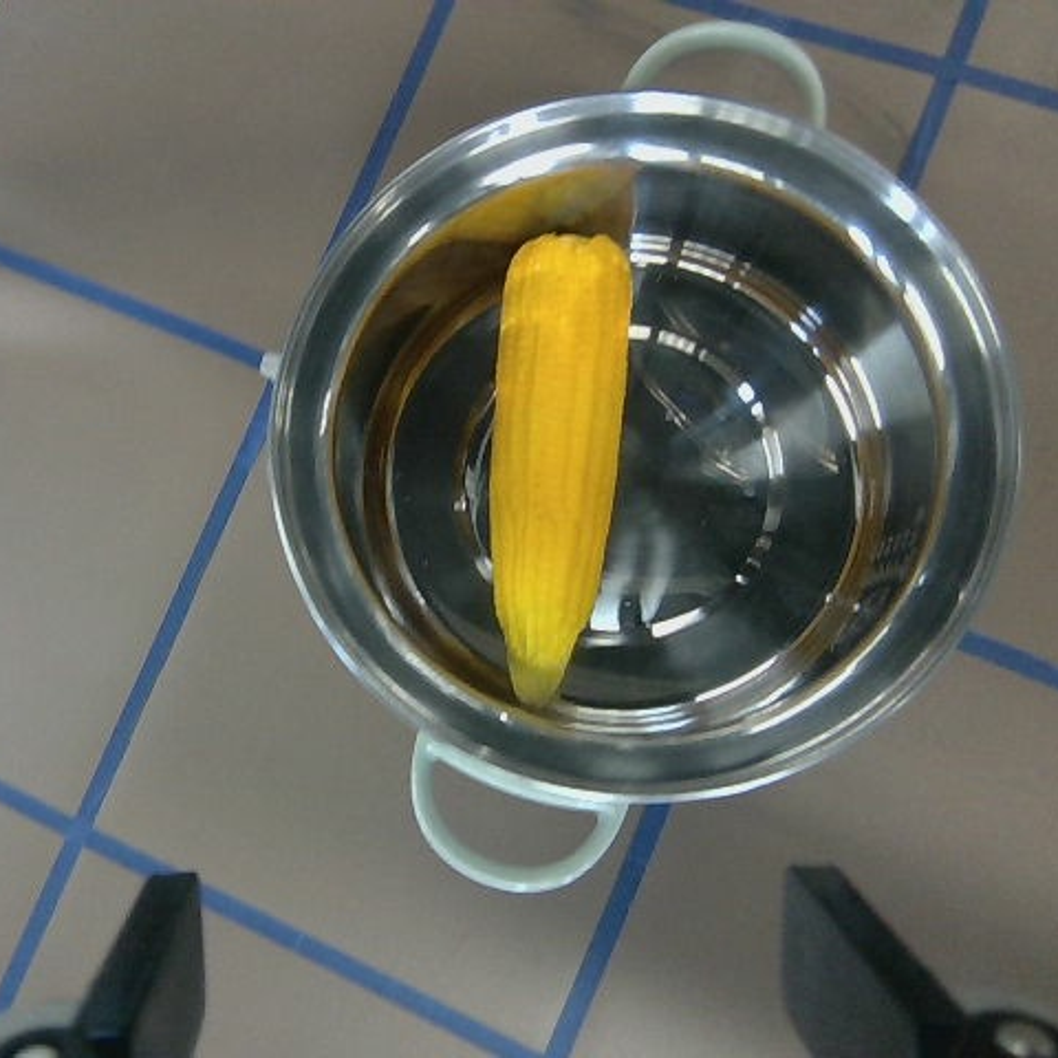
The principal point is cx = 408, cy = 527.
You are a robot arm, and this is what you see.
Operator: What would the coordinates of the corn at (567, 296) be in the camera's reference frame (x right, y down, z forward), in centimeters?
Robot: (5.9, -8.6, 38.0)
